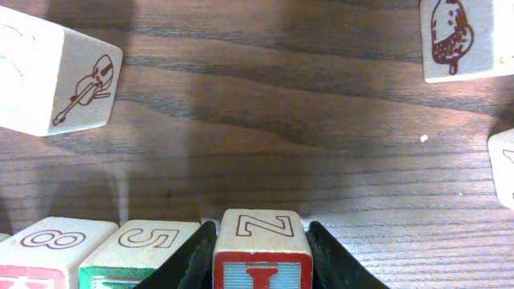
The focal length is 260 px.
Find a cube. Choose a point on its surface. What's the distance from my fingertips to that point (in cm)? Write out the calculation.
Where the fingertips would meet: at (255, 237), depth: about 9.5 cm
Cube: at (59, 65), depth: about 6.7 cm
Ahead = object depth - fingertip depth = 6.7 - 9.5 = -2.8 cm
Right of the fingertips: about -5.1 cm
Down from the fingertips: about -5.4 cm
Distance = sqrt(ahead^2 + right^2 + down^2) = sqrt((-2.8)^2 + (-5.1)^2 + (-5.4)^2) = 7.9 cm
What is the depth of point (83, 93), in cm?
8.0
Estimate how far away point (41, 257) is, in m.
0.08
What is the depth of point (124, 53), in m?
0.10
